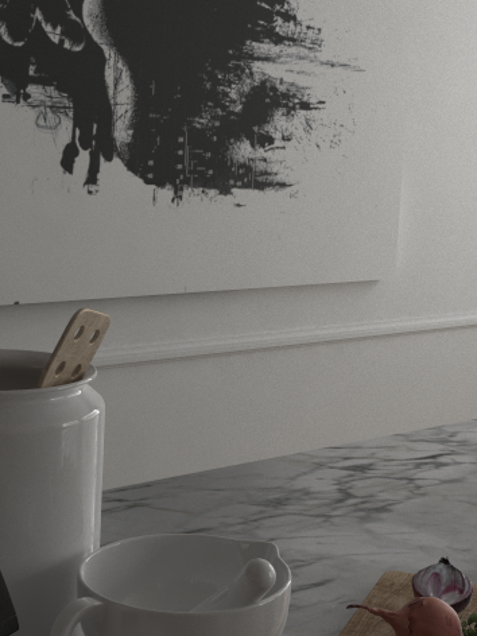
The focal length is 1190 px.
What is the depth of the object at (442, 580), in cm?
99.9
